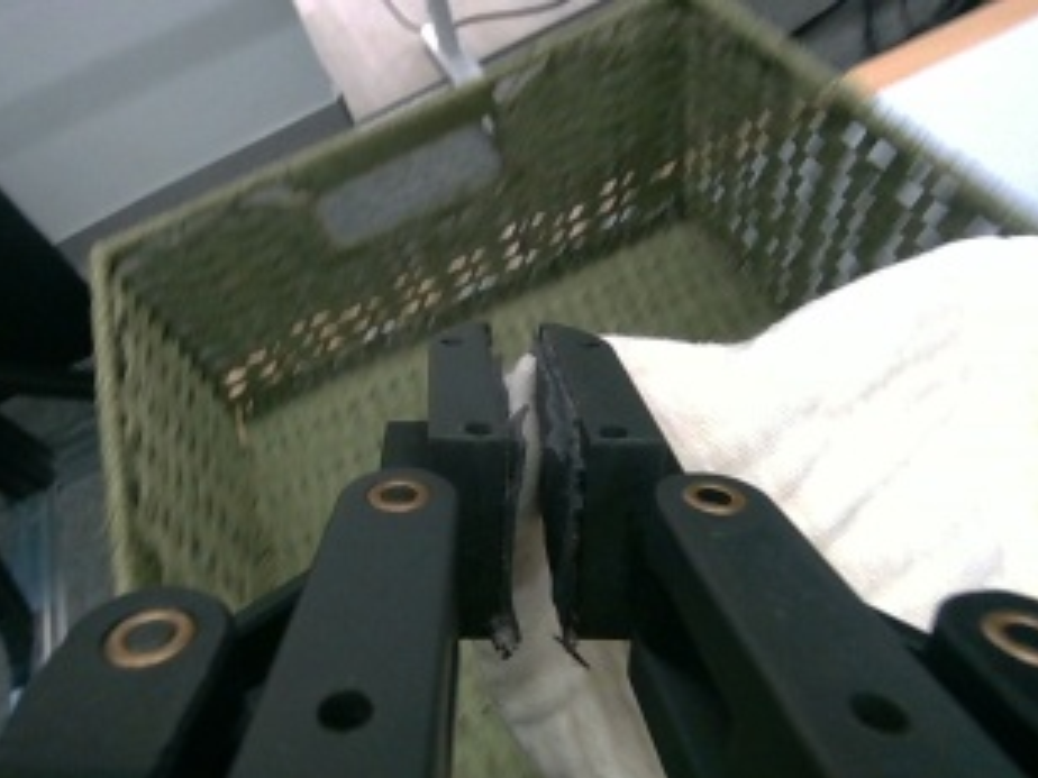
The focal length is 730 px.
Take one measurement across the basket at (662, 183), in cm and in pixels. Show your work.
Real size ≈ 25.3 cm
Edge pixels: (107, 454), (860, 100)
Size in the image = √((860 − 107)² + (454 − 100)²) = 832 px
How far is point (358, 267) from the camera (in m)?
0.328
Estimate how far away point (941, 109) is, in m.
0.366
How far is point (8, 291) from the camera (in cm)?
110.0
